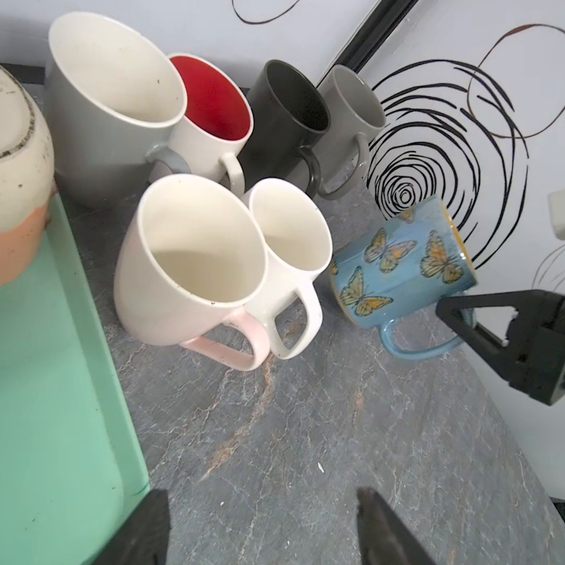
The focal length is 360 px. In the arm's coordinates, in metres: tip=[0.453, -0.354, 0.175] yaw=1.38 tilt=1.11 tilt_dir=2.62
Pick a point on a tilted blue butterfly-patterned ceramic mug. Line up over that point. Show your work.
Tilted blue butterfly-patterned ceramic mug: at (397, 267)
Where the gripper would land: (113, 516)
Error right in the image ≈ 0.179 m
Error up in the image ≈ 0.176 m
Image right, in the arm's axes = (cos(yaw), sin(yaw)) = (cos(1.38), sin(1.38)) = (0.190, 0.982)
Image up, in the arm's axes = (-sin(yaw), cos(yaw)) = (-0.982, 0.190)
Move = error right · image right + error up · image up = 0.179 · (0.190, 0.982) + 0.176 · (-0.982, 0.190) = (-0.139, 0.209) m
Target = tip + move = (0.453, -0.354) + (-0.139, 0.209) = (0.314, -0.145) m
Length of the move = √((-0.139)² + 0.209²) = 0.251 m
Lined up before moving (within 0.02 m)? 0.251 ≥ 0.02, so no
